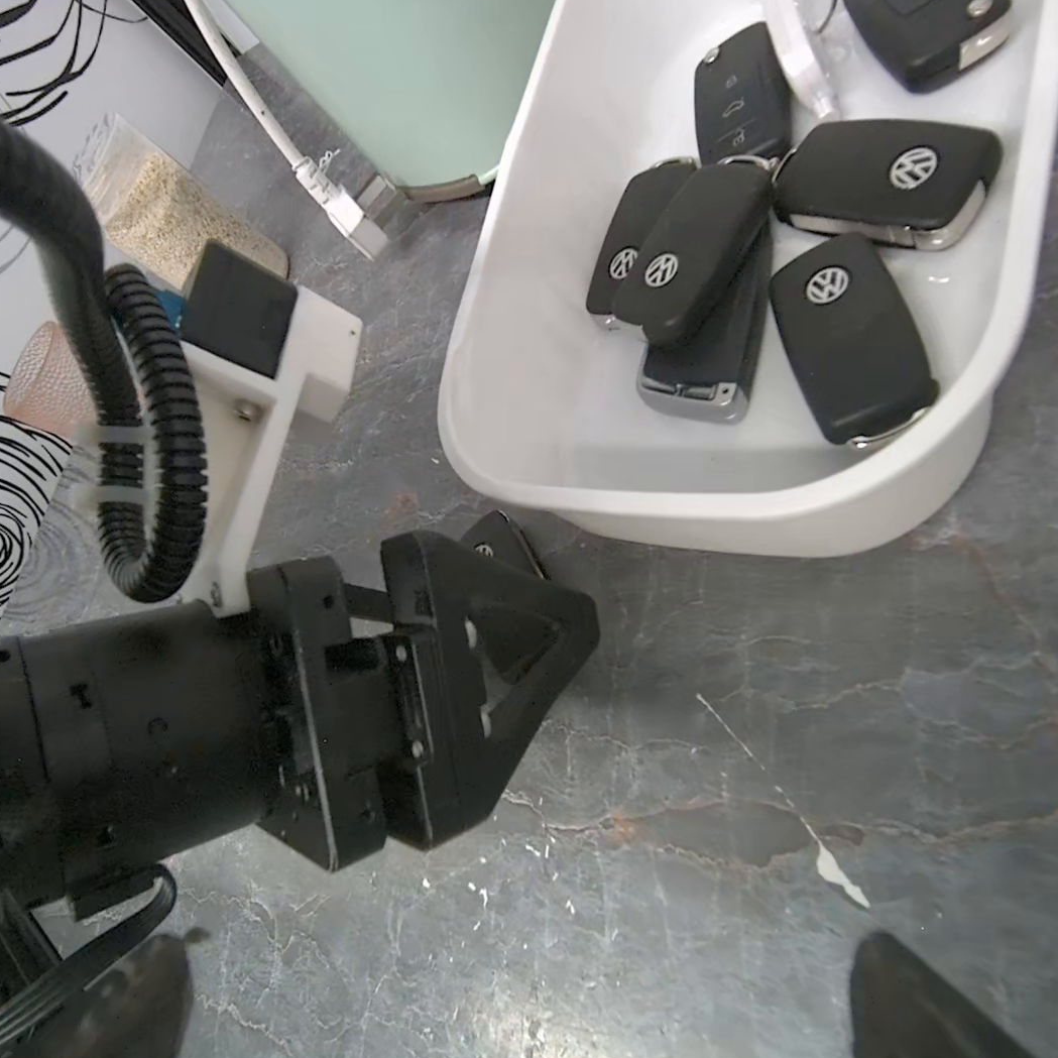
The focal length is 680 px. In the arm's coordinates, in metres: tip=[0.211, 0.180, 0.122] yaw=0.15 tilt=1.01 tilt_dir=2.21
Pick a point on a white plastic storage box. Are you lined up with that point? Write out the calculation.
White plastic storage box: at (552, 435)
Where the gripper would land if lowered vertically: (784, 906)
Offset right in the picture ≈ -0.063 m
Offset up in the picture ≈ 0.152 m
Picture right, in the arm's axes = (cos(yaw), sin(yaw)) = (cos(0.15), sin(0.15)) = (0.989, 0.149)
Picture up, in the arm's axes = (-sin(yaw), cos(yaw)) = (-0.149, 0.989)
Move = offset right * picture right + offset up * picture up = -0.063 * (0.989, 0.149) + 0.152 * (-0.149, 0.989) = (-0.085, 0.141) m
New position = tip + move = (0.211, 0.180) + (-0.085, 0.141) = (0.126, 0.321) m
Length of the move = sqrt((-0.085)^2 + 0.141^2) = 0.165 m
Lined up (within 0.02 m)? 0.165 >= 0.02, so no
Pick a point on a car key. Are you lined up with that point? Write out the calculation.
Car key: at (847, 330)
Where the gripper would land if lowered vertically: (784, 906)
Offset right in the picture ≈ 0.044 m
Offset up in the picture ≈ 0.148 m
Picture right, in the arm's axes = (cos(yaw), sin(yaw)) = (cos(0.15), sin(0.15)) = (0.989, 0.149)
Picture up, in the arm's axes = (-sin(yaw), cos(yaw)) = (-0.149, 0.989)
Move = offset right * picture right + offset up * picture up = 0.044 * (0.989, 0.149) + 0.148 * (-0.149, 0.989) = (0.021, 0.153) m
New position = tip + move = (0.211, 0.180) + (0.021, 0.153) = (0.232, 0.333) m
Length of the move = sqrt(0.021^2 + 0.153^2) = 0.154 m
Lined up (within 0.02 m)? 0.154 >= 0.02, so no
